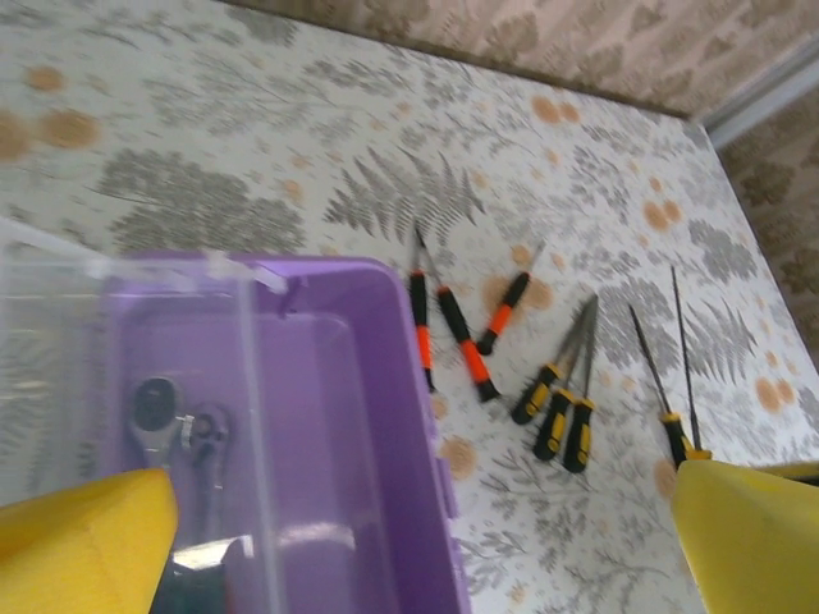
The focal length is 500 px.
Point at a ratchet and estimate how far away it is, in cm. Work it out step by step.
Location: (156, 416)
Edges: (128, 424), (181, 424)
Span in pixels = 181 - 128 = 53 px
Real span: about 2.6 cm
Depth = focal length * real span / span in pixels = 500 * 2.6 / 53 = 24.5 cm
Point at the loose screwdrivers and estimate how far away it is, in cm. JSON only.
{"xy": [463, 348], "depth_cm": 38.2}
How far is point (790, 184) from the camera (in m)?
0.700
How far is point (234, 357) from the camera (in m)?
0.304
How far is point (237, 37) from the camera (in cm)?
39.9
